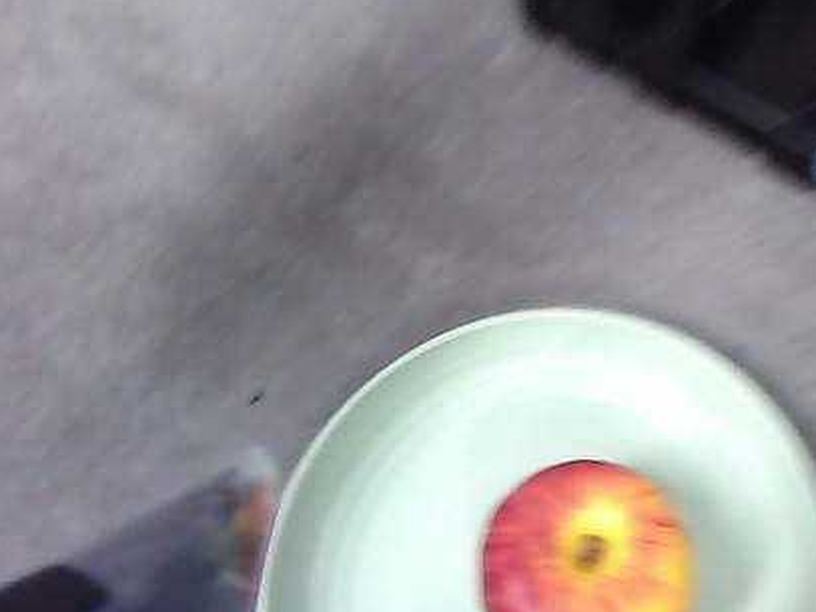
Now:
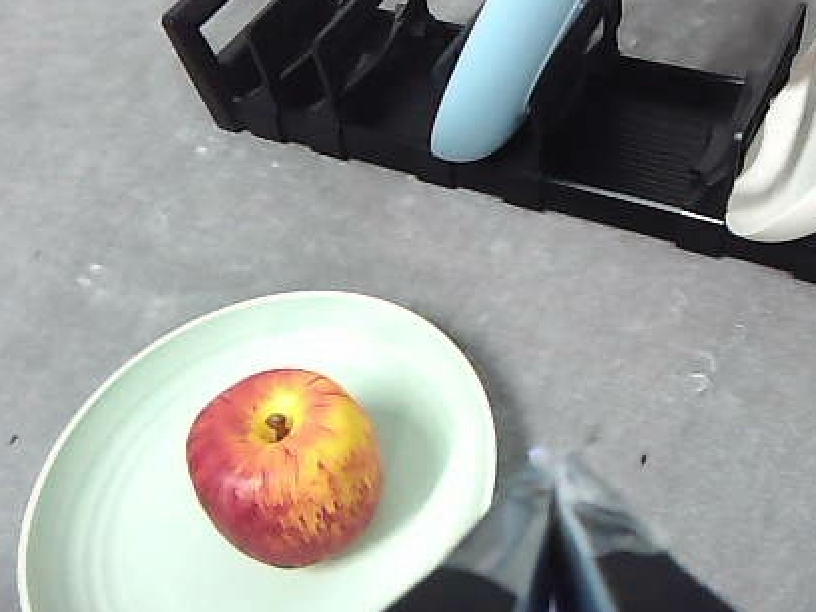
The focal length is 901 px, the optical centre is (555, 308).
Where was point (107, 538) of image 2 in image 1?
[352, 571]
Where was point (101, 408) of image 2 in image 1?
[365, 409]
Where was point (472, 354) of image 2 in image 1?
[808, 442]
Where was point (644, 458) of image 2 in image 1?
out of view
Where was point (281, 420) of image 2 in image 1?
[598, 542]
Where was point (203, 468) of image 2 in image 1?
[502, 593]
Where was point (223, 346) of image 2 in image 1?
[508, 353]
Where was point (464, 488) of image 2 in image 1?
out of view
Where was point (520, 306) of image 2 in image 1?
out of view
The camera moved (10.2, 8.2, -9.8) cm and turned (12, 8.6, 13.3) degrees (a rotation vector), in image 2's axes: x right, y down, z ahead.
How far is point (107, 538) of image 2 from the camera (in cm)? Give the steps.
Match in image 1: (352, 571)
Lens distortion: small
Without the rotation = (352, 571) rotated by (-12, -8.6, -13.3) degrees = (278, 873)
Shift in y = 873 - 538 = 335 px
Pixels from centre = 873 - 308 = 565 px
Depth = (focal length * move down - pixels from centre * move ahead) / shift = (901 * 8.2 - 565 * (-9.8)) / 335 = (7388.2 - (-5537)) / 335 = 12925.2 / 335 = 38.6 cm
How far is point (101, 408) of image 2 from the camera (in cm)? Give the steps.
Match in image 1: (365, 409)
Lens distortion: small
Without the rotation = (365, 409) rotated by (-12, -8.6, -13.3) degrees = (259, 678)
Shift in y = 678 - 408 = 270 px
Pixels from centre = 678 - 308 = 370 px
Depth = (focal length * move down - pixels from centre * move ahead) / shift = (901 * 8.2 - 370 * (-9.8)) / 270 = (7388.2 - (-3626)) / 270 = 11014.2 / 270 = 40.8 cm
